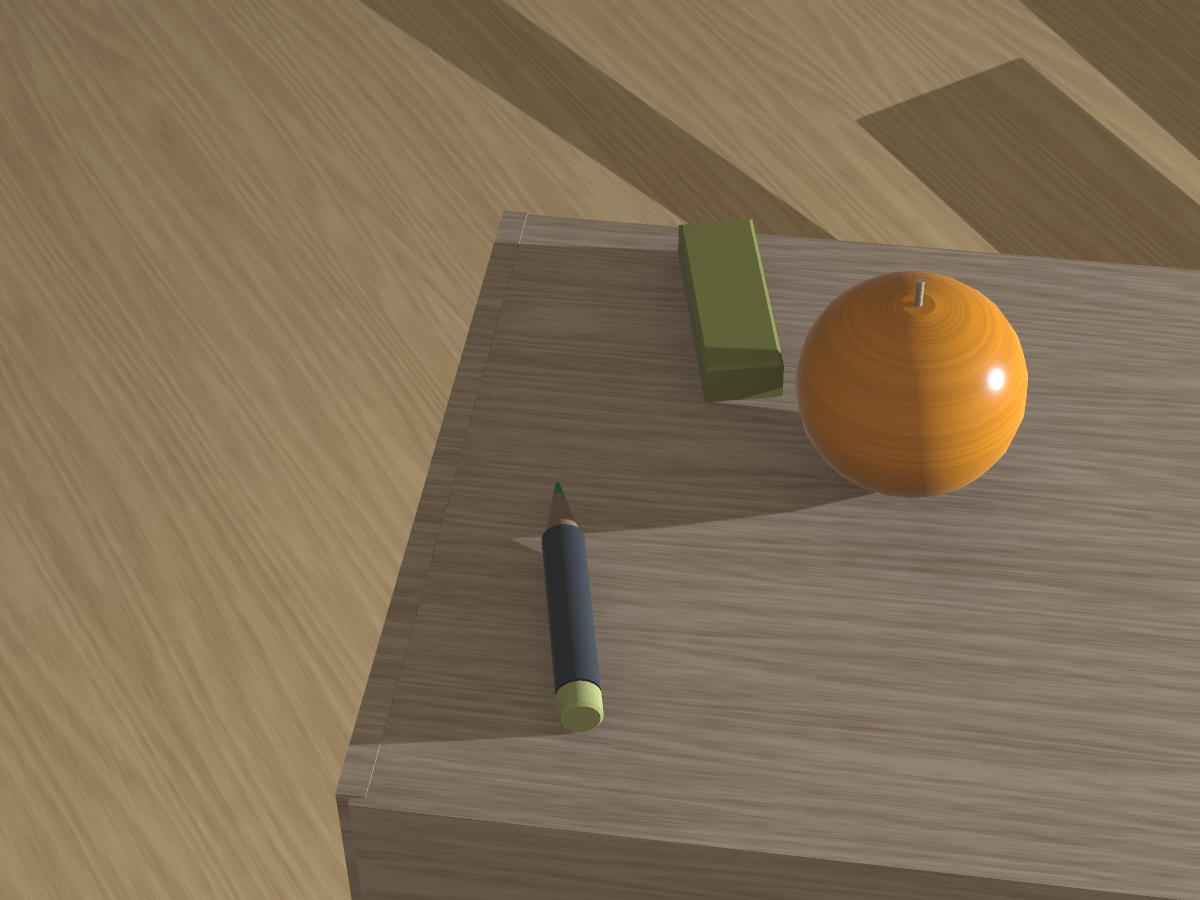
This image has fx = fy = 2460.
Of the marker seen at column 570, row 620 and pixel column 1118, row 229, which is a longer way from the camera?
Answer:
pixel column 1118, row 229
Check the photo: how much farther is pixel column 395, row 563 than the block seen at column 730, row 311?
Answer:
193.2 centimetres
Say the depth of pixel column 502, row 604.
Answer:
80.6 centimetres
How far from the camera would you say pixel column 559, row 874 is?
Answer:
75.7 centimetres
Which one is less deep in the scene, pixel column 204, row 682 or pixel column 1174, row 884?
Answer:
pixel column 1174, row 884
